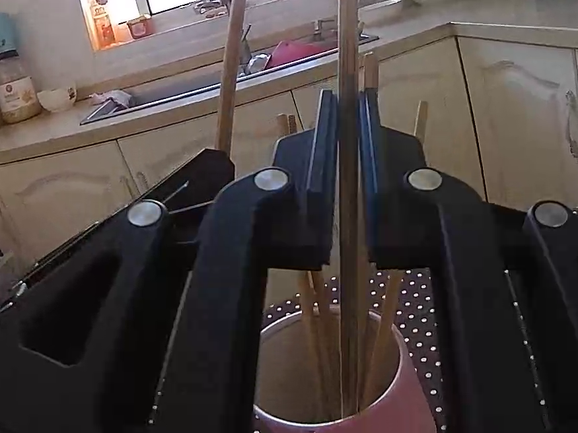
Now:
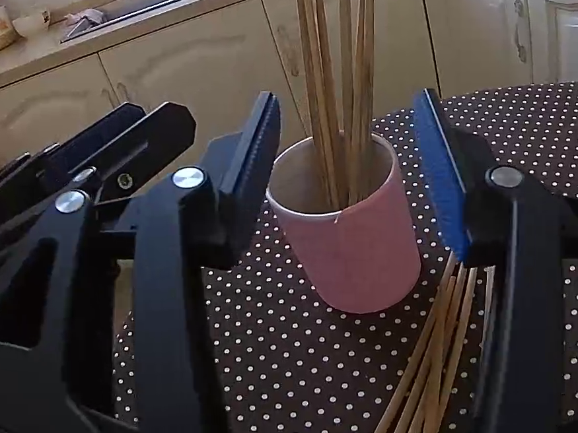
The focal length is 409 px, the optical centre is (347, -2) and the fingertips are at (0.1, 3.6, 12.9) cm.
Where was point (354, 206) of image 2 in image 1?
[353, 416]
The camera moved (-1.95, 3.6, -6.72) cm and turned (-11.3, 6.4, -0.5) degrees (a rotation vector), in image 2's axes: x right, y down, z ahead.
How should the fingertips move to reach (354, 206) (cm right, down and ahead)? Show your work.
In image 1: (353, 416)
Lens distortion: too large to triangulate
Depth by eye ≈ 18.7 cm
Right of the camera ≈ 0.4 cm
Down from the camera ≈ 10.5 cm
From the fingertips = (right, down, depth) - fingertips = (0.4, 10.5, 18.7) - (0.1, 3.6, 12.9) = (0.3, 6.9, 5.8) cm
Would closing now pinch that exact spot? no
